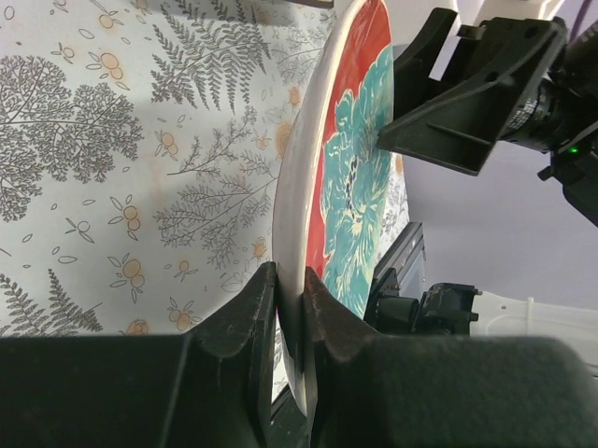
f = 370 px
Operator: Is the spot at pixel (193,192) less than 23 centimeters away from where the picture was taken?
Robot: no
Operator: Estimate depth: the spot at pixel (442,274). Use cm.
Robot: approximately 82.3 centimeters
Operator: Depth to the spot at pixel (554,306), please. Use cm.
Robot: approximately 45.1 centimeters
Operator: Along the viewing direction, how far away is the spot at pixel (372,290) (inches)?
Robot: approximately 23.2 inches
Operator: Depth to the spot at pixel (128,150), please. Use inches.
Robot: approximately 9.4 inches
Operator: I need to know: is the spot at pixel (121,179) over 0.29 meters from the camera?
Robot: no
